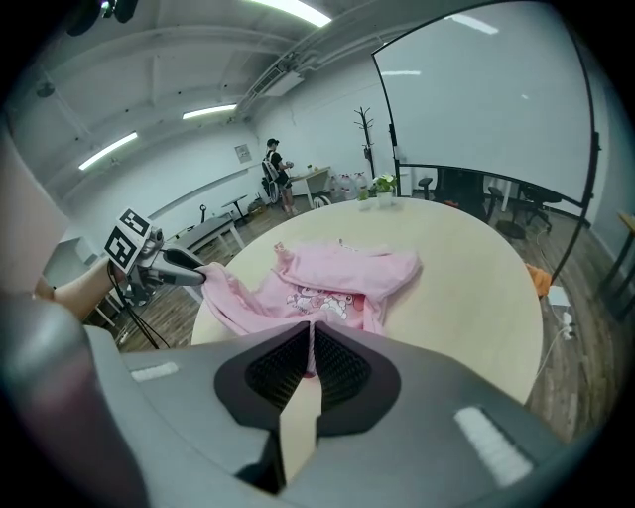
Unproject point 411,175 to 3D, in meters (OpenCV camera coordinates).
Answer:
(1.730, -1.333, 2.258)

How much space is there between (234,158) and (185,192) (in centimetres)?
182.6

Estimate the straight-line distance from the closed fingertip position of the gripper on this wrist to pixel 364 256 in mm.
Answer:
290

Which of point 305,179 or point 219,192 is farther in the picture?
point 219,192

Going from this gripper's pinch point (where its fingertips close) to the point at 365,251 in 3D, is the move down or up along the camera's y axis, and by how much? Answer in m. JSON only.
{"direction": "up", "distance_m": 0.048}

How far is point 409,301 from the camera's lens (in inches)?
9.93

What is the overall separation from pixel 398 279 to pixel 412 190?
2.99 m

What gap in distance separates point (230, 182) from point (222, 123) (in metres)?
1.92

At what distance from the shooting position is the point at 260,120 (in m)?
3.73

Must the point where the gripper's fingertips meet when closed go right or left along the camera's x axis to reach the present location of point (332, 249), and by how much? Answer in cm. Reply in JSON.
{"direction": "right", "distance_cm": 6.0}

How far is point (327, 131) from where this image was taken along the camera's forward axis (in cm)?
283.2

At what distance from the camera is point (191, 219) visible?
346.1 cm

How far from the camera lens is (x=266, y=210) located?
4.58 meters

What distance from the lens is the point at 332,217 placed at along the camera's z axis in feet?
2.26

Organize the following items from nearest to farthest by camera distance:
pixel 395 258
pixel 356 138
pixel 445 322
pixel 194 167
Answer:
pixel 445 322
pixel 395 258
pixel 356 138
pixel 194 167

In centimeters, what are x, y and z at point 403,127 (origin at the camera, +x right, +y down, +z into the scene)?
(61.7, -85.0, 78.2)

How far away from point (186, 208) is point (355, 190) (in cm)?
441.3

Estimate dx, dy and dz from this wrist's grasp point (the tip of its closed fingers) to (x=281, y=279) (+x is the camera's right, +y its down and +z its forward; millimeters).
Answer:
(-83, 27, 287)

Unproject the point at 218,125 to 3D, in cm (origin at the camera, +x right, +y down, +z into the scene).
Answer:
(-288.1, -373.6, 327.9)

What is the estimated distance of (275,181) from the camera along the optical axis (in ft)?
9.46

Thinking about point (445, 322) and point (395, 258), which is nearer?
point (445, 322)

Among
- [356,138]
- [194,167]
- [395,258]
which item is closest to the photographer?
[395,258]

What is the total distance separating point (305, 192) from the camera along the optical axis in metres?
4.54

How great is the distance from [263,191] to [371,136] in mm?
3832

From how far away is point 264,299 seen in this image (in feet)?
1.17

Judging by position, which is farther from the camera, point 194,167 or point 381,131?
point 194,167

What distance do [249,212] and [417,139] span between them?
4754 millimetres
